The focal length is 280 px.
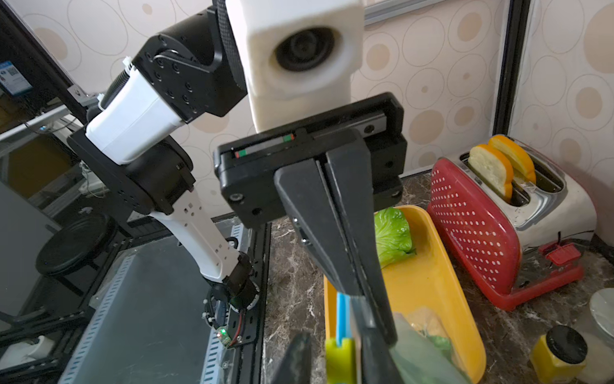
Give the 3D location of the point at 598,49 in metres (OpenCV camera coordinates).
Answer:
(0.525, -0.239, 0.438)

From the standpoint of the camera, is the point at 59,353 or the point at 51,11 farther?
the point at 59,353

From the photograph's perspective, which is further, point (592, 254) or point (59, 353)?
point (59, 353)

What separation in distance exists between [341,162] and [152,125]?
229 mm

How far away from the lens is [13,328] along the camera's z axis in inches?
34.14

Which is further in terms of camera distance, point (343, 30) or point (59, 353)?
point (59, 353)

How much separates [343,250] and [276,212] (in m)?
0.06

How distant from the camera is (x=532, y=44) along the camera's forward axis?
1.914 feet

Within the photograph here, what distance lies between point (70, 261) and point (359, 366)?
1594 millimetres

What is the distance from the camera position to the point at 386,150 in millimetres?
154

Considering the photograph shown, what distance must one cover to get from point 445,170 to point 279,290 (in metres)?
0.46

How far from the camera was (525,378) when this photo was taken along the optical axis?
40.9 cm

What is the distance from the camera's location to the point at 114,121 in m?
0.30

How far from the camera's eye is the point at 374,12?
22.47 inches

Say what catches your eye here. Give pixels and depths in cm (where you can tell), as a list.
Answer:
- blue zip track (341, 314)
- small yellow jar (558, 355): 34.1 cm
- red toaster (496, 219): 40.8 cm

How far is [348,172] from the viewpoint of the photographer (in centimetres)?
12.5

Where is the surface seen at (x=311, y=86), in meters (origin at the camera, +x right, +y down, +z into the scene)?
(0.002, -0.033, 0.092)

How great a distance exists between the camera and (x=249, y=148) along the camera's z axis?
0.14 m
